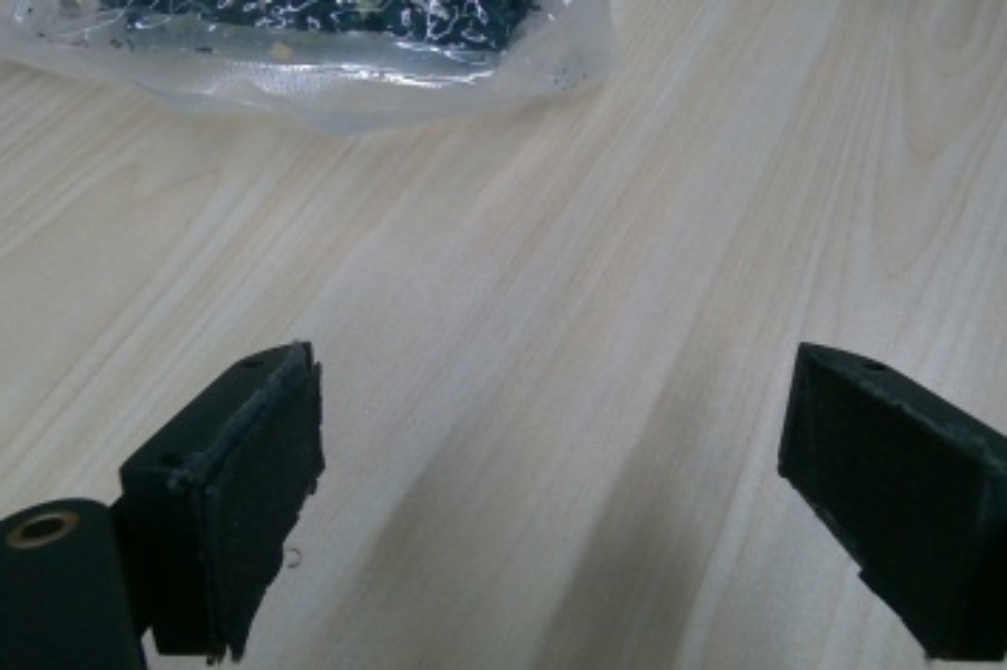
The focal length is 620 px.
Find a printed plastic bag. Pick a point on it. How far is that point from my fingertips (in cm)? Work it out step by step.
Where the fingertips would meet: pixel (550, 380), depth ≈ 11.4 cm
Printed plastic bag: pixel (354, 63), depth ≈ 18.4 cm
Ahead = object depth − fingertip depth = 18.4 − 11.4 = 7.0 cm
Right of the fingertips ≈ -5.3 cm
Down from the fingertips ≈ -9.1 cm
Distance = √(ahead² + right² + down²) = √(7.0² + (-5.3)² + (-9.1)²) = 12.6 cm
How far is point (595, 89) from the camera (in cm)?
17.9
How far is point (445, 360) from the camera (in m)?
0.14
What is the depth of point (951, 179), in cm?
16.3
